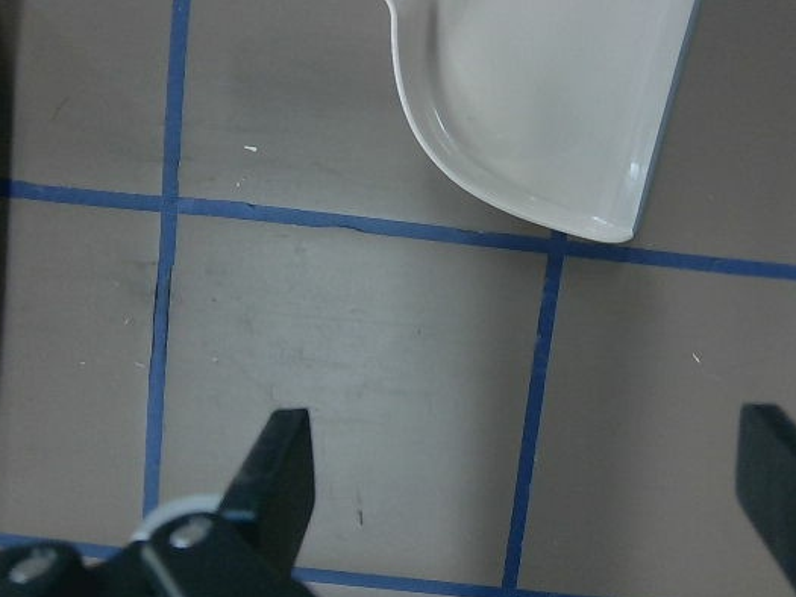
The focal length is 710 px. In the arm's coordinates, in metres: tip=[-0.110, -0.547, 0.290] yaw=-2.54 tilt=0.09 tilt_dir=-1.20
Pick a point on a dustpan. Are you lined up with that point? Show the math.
Dustpan: at (569, 59)
Going straight down, the gripper lands at: (493, 247)
Error right in the image: about 0.045 m
Error up in the image: about 0.111 m
Image right, in the arm's axes = (cos(yaw), sin(yaw)) = (cos(-2.54), sin(-2.54)) = (-0.824, -0.566)
Image up, in the arm's axes = (-sin(yaw), cos(yaw)) = (0.566, -0.824)
Move = error right * image right + error up * image up = 0.045 * (-0.824, -0.566) + 0.111 * (0.566, -0.824) = (0.026, -0.117) m
New position = tip + move = (-0.110, -0.547) + (0.026, -0.117) = (-0.084, -0.664) m
Length of the move = sqrt(0.026^2 + (-0.117)^2) = 0.120 m
Lined up (within 0.02 m)? 0.120 >= 0.02, so no
